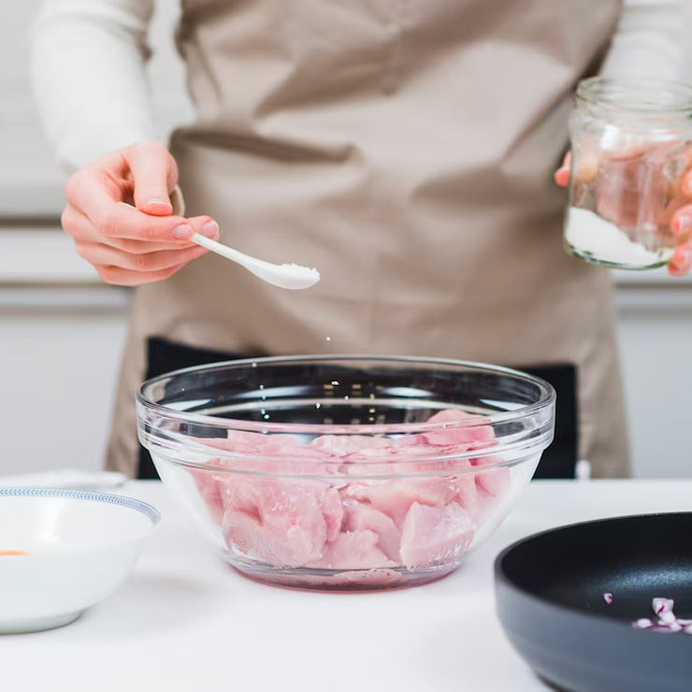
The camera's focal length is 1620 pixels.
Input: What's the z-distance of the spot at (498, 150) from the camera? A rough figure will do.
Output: about 127 cm
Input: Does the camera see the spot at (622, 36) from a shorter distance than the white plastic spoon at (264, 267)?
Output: no
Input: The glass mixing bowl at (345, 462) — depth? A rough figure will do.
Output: about 85 cm
